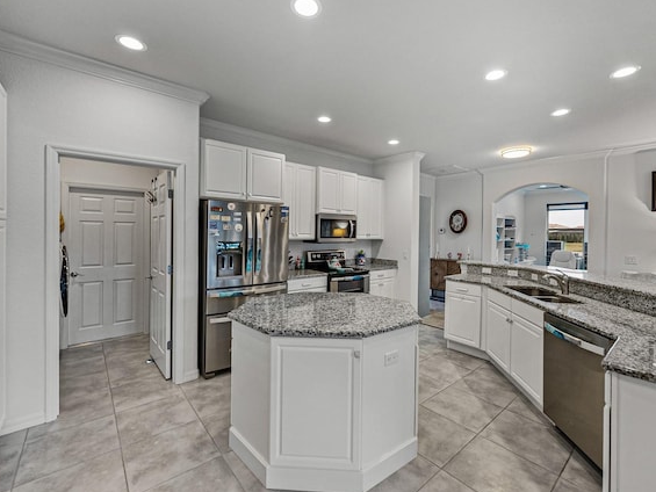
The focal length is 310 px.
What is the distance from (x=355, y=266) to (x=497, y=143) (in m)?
2.84

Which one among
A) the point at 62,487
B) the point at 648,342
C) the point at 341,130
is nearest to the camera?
the point at 648,342

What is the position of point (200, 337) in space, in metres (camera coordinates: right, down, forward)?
(-1.28, 0.92, 3.23)

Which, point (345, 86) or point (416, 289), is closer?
point (345, 86)

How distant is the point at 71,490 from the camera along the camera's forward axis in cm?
183

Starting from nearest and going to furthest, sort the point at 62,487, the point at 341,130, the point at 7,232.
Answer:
1. the point at 62,487
2. the point at 7,232
3. the point at 341,130

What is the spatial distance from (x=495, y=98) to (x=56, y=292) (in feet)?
13.8

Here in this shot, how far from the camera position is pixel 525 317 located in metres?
2.66

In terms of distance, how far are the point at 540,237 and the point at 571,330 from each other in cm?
854

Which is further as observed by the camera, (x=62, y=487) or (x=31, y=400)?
(x=31, y=400)

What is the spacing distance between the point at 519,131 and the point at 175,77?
4.02 metres

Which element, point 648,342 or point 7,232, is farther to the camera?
point 7,232

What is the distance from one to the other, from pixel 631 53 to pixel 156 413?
180 inches

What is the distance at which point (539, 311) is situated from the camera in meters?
2.44

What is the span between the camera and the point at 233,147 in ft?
11.4

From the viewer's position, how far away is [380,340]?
69.5 inches

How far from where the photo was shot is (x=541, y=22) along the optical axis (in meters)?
1.92

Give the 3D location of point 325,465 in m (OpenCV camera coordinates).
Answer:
(-0.01, 1.22, 1.73)

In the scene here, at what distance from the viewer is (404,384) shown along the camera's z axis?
6.20ft

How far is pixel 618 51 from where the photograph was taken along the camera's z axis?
2.18 metres

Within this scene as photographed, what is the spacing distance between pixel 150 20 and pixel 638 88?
4.05 m

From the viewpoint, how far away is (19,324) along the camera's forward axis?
240cm

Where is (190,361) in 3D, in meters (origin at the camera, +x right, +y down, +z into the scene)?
(-1.34, 1.14, 3.17)
